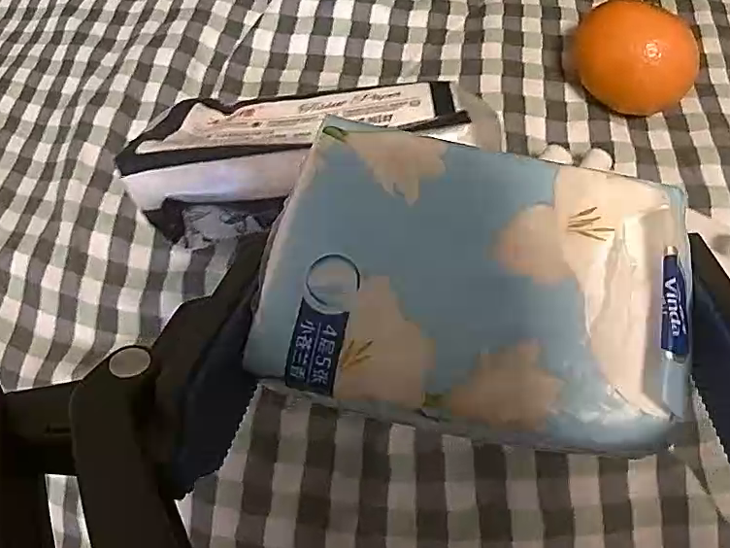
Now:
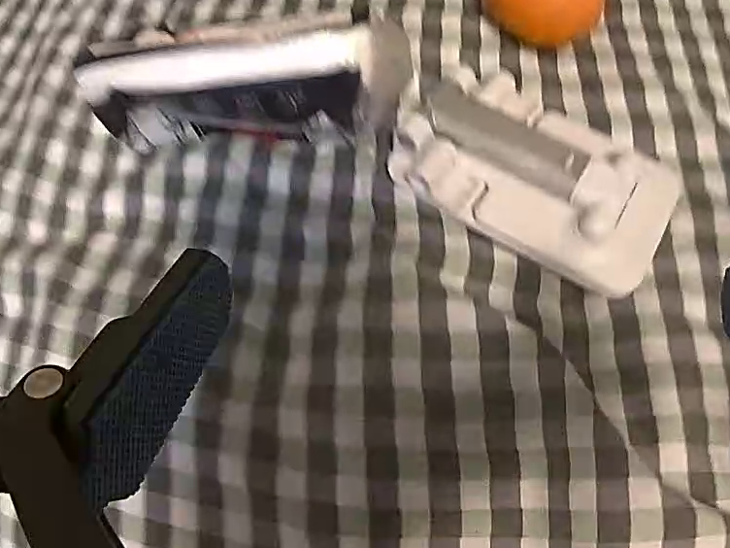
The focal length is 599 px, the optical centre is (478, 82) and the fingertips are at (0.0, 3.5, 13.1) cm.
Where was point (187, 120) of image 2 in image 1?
[252, 215]
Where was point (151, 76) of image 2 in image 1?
[215, 183]
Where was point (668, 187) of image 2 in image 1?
out of view
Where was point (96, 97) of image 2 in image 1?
[148, 204]
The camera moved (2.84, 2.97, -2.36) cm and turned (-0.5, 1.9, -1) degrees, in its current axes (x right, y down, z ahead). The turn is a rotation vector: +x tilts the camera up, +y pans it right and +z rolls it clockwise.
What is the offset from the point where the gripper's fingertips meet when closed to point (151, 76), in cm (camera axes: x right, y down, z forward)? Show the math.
In image 1: (215, 183)
Lens distortion: too large to triangulate
Depth by eye: about 18.9 cm
Right of the camera: about -11.5 cm
Down from the camera: about -0.2 cm
From the fingertips = (right, down, depth) - fingertips = (-11.5, -0.2, 18.9) - (0.0, 3.5, 13.1) = (-11.5, -3.7, 5.8) cm
Between the fingers? no
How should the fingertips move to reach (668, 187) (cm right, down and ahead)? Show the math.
In image 1: out of view, so can't triangulate
Depth by eye: about 22.8 cm
Right of the camera: about 7.6 cm
Down from the camera: about 4.2 cm
From the fingertips = (right, down, depth) - fingertips = (7.6, 4.2, 22.8) - (0.0, 3.5, 13.1) = (7.6, 0.7, 9.7) cm
Between the fingers? no
